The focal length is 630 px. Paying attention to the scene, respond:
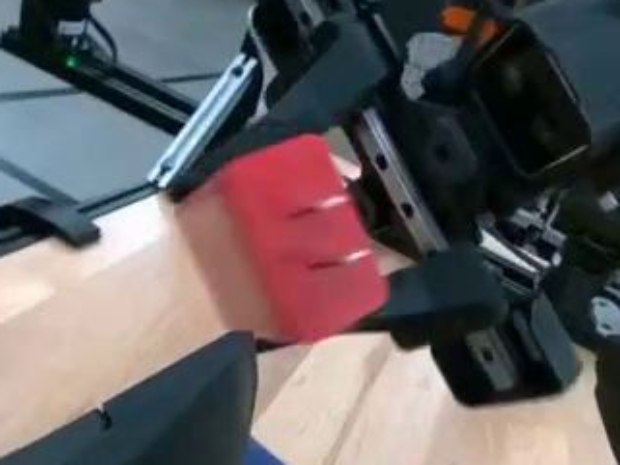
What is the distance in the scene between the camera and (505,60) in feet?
0.647

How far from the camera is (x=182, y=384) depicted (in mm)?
83

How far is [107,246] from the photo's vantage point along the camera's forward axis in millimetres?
437

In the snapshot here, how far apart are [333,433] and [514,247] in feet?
1.140

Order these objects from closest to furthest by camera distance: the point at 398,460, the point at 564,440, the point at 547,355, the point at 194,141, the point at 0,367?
the point at 547,355, the point at 0,367, the point at 398,460, the point at 564,440, the point at 194,141

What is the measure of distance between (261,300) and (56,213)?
33.0 cm

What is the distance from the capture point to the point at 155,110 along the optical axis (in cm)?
66.0

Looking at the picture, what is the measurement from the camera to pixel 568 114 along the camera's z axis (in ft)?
0.598

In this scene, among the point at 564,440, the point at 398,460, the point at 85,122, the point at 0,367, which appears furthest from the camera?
the point at 85,122

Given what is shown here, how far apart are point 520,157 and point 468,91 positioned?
3.0 centimetres

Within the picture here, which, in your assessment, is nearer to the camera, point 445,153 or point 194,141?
point 445,153

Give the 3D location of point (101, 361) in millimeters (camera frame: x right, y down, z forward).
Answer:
(-109, 68, 338)

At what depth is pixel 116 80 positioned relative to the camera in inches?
27.34

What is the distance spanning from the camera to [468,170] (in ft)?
0.692

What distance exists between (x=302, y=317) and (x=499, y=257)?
506 millimetres

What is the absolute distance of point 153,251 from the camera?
17.69 inches

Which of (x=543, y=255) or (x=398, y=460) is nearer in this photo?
(x=398, y=460)

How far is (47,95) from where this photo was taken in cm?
293.7

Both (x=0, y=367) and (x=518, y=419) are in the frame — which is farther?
(x=518, y=419)

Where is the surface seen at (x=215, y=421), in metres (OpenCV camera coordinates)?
(-0.013, 0.026, 0.086)

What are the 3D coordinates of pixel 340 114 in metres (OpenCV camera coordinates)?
(0.011, -0.039, 0.210)
